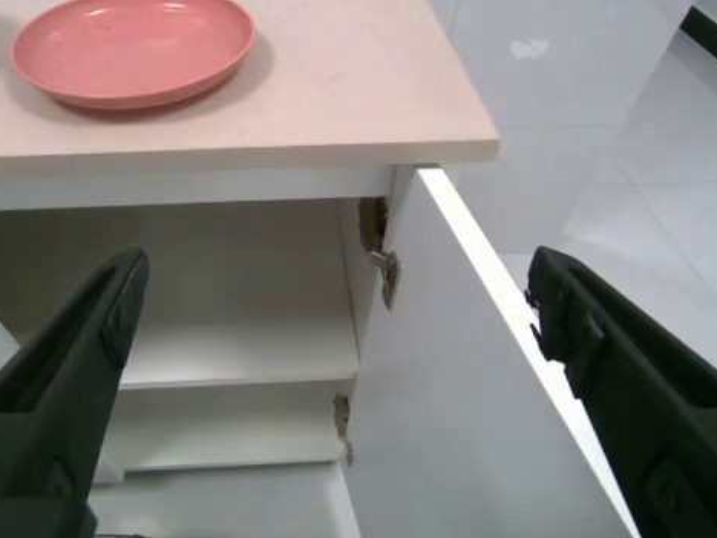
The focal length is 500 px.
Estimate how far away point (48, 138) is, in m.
0.289
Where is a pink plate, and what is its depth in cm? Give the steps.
Position in the image: (115, 52)
Edges: (13, 54), (244, 54)
Apparent span = 244 - 13 = 231 px
Physical span ≈ 15.3 cm
Distance from the camera = focal length · physical span / apparent span = 500 · 15.3 / 231 = 33.1 cm
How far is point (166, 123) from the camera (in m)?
0.299
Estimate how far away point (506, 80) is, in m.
0.912
